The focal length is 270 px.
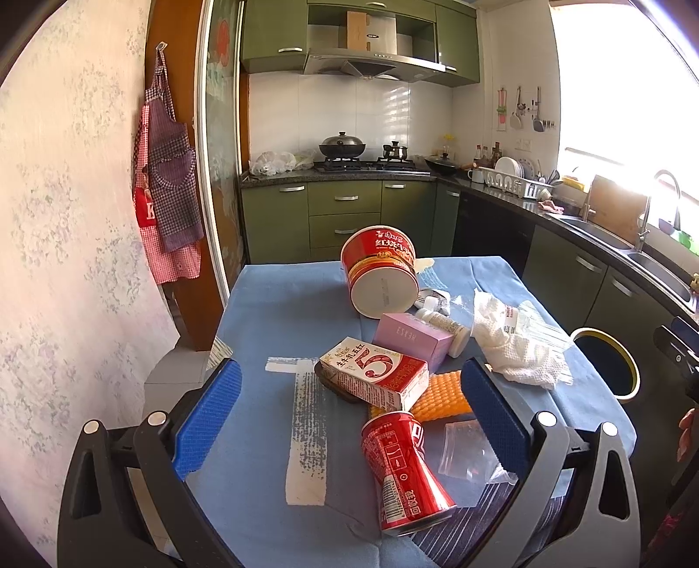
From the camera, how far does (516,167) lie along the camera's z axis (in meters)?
1.300

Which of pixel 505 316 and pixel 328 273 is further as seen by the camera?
pixel 328 273

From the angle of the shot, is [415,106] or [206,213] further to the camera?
[415,106]

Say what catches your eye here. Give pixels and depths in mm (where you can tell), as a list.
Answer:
- crushed red soda can (404, 472): 166 mm
- red instant-noodle tub (380, 271): 386 mm
- blue tablecloth (262, 315): 443 mm
- small white bottle (446, 326)
- red-and-white milk carton (376, 376): 256 mm
- orange bumpy brush (441, 396): 257 mm

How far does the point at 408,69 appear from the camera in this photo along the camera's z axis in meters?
1.378

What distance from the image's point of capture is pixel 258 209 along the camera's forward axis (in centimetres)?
151.1

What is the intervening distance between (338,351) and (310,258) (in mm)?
1475

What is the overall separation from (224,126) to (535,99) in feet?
6.276

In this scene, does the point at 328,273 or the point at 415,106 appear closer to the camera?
the point at 328,273

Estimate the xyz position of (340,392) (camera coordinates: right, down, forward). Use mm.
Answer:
(-7, 120, 293)

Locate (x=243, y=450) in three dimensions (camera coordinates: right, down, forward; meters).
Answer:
(-0.111, 0.175, 0.236)

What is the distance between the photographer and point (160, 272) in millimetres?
937

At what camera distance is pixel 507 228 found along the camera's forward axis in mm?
1104

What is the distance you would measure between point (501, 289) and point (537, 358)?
237 millimetres

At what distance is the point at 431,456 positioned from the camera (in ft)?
0.762

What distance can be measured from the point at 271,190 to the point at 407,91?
1435 millimetres

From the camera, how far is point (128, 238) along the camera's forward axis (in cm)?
73.4

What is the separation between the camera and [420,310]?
393 mm
